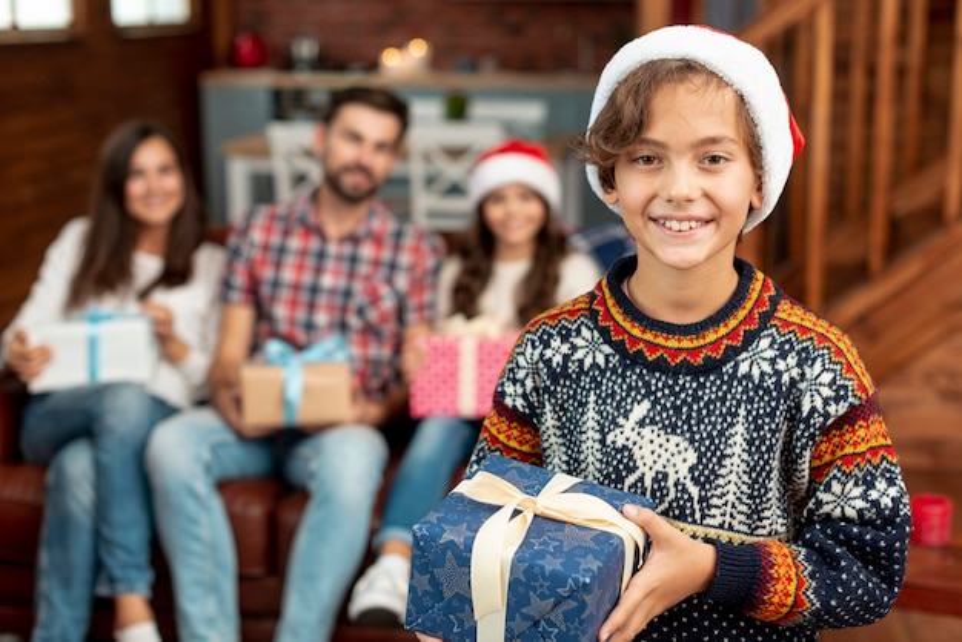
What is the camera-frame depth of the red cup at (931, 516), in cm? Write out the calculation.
Edges: (932, 493), (932, 547)
True size across the line of sight ≈ 9.8 cm
Apparent size = 547 − 493 = 54 px
Focal length ≈ 1280 px
Distance = focal length × true size ÷ apparent size = 1280 × 9.8 ÷ 54 = 232.3 cm
